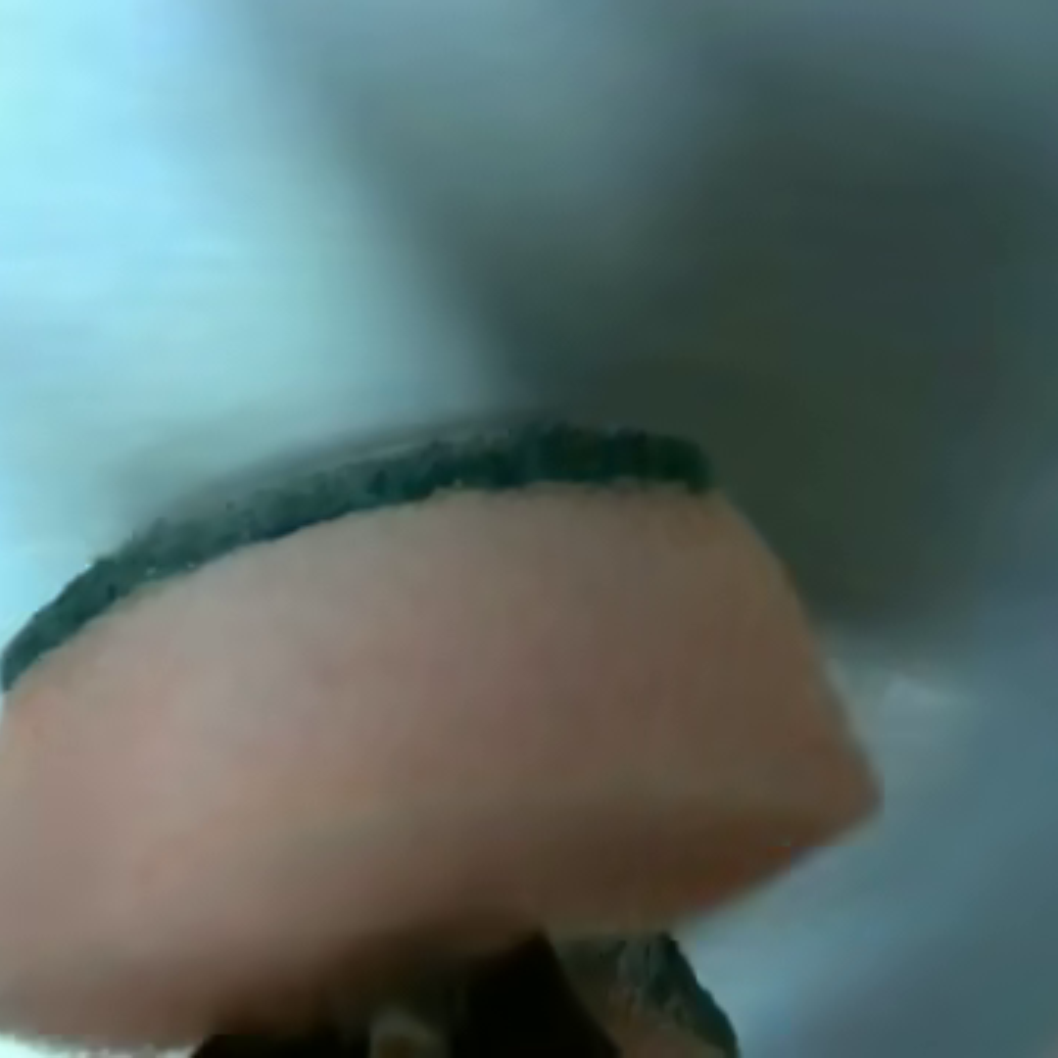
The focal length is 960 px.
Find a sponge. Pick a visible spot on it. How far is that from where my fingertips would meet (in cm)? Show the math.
Where the fingertips would meet: pixel (406, 868), depth: about 9.5 cm
Sponge: pixel (424, 724), depth: about 7.9 cm
Forward = object depth - fingertip depth = 7.9 - 9.5 = -1.6 cm
Right of the fingertips: about 0.2 cm
Down from the fingertips: about -1.8 cm
Distance = sqrt(forward^2 + right^2 + down^2) = sqrt((-1.6)^2 + 0.2^2 + (-1.8)^2) = 2.4 cm
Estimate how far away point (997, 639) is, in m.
0.114
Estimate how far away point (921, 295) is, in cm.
9.1
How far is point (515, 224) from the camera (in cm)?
7.8
